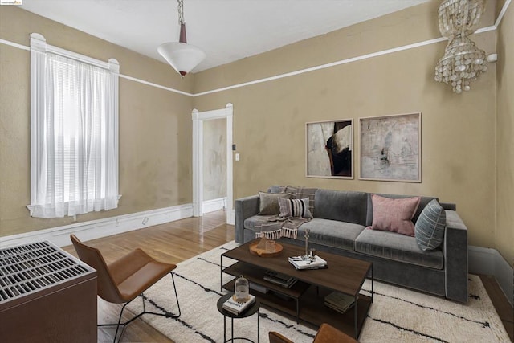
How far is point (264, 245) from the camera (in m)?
2.40
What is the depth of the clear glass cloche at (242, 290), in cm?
165.8
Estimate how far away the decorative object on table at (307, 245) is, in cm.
222.3
